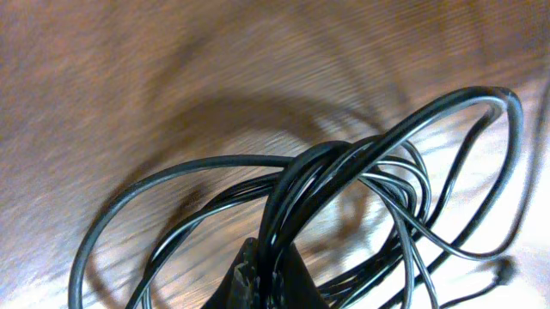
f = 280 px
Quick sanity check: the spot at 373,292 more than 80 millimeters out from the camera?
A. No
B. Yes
B. Yes
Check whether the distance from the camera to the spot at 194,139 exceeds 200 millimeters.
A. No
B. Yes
A. No
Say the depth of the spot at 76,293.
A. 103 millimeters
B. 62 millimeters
A. 103 millimeters
